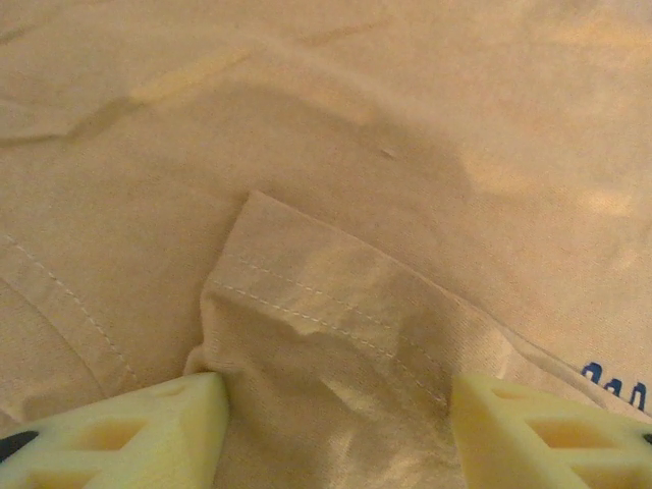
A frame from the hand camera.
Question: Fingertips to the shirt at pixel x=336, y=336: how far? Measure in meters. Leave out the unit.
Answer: 0.014

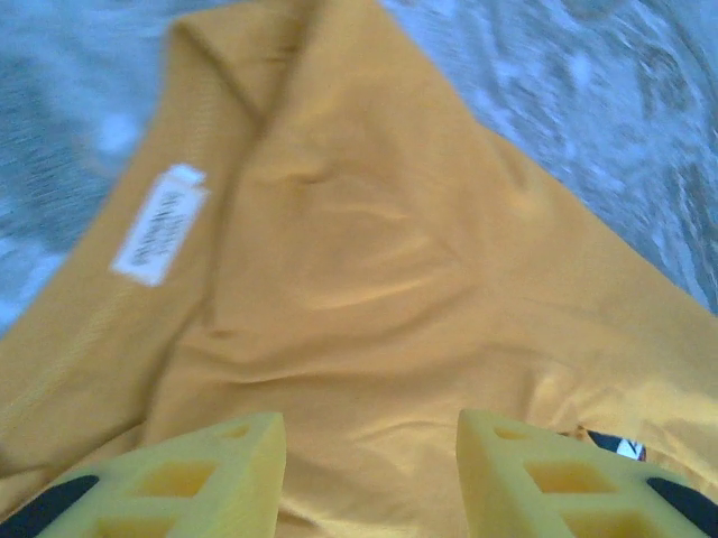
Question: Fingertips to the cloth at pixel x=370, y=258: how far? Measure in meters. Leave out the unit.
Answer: 0.106

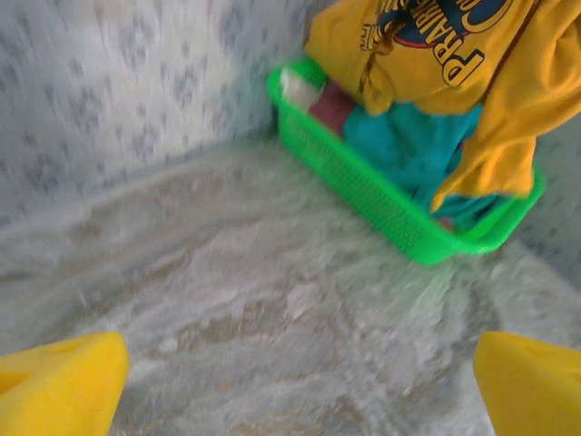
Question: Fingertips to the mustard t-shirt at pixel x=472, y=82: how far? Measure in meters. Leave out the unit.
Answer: 0.285

